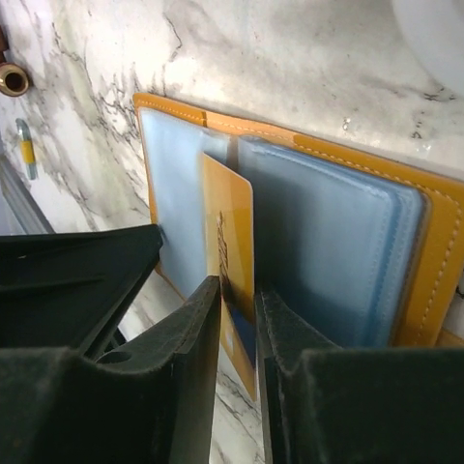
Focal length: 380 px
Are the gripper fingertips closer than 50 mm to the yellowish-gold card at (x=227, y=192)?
yep
